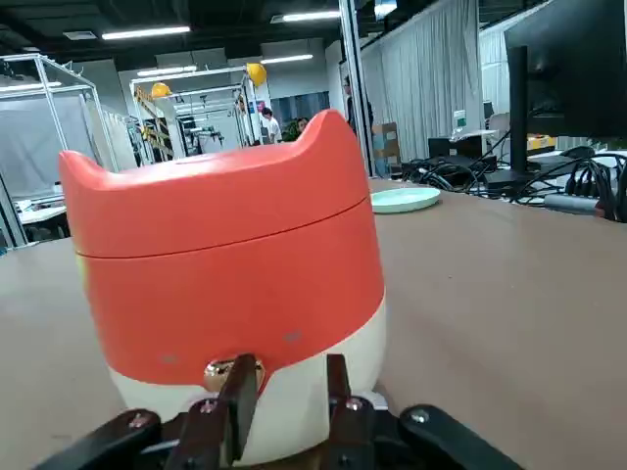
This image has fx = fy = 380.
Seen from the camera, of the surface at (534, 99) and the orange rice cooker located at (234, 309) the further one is the surface at (534, 99).
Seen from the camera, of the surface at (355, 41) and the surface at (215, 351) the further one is the surface at (355, 41).
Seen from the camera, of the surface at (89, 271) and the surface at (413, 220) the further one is the surface at (413, 220).
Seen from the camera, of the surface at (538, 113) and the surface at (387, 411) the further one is the surface at (538, 113).
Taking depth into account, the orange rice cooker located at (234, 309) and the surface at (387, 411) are 80 millimeters apart.
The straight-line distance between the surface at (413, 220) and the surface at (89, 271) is 639 millimeters.
